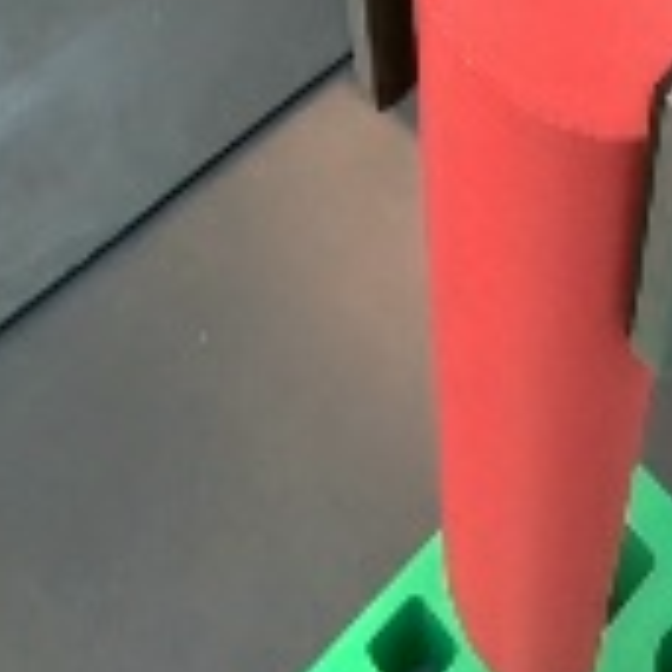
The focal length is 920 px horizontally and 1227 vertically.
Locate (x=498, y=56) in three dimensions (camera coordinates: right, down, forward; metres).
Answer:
(0.022, -0.028, 0.122)

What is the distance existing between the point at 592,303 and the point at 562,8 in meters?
0.033

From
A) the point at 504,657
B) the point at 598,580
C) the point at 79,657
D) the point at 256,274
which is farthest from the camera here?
the point at 256,274

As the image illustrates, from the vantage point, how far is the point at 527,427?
15.5 cm

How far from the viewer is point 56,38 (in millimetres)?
538

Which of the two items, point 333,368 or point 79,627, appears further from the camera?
point 333,368

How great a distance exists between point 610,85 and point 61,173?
1.505 feet

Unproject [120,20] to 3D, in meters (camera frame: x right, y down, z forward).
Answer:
(-0.119, -0.134, 0.550)

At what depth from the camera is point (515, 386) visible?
0.150 m

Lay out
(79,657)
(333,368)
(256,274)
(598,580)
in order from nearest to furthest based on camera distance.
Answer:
(598,580) < (79,657) < (333,368) < (256,274)

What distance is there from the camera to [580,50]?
122 mm

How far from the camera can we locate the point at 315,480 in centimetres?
45.2

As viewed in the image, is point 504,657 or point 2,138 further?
point 2,138

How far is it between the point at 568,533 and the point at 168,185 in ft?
1.372

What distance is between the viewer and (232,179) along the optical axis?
1.835 feet

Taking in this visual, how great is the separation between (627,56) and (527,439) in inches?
2.22

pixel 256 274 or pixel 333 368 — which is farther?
pixel 256 274

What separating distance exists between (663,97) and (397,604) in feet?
0.881

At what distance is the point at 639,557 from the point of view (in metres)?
0.365

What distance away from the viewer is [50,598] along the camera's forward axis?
44.4cm

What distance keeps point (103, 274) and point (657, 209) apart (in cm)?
45.1

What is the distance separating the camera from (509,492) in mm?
169

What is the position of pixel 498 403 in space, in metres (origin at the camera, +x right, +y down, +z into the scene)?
(0.028, 0.009, 0.156)
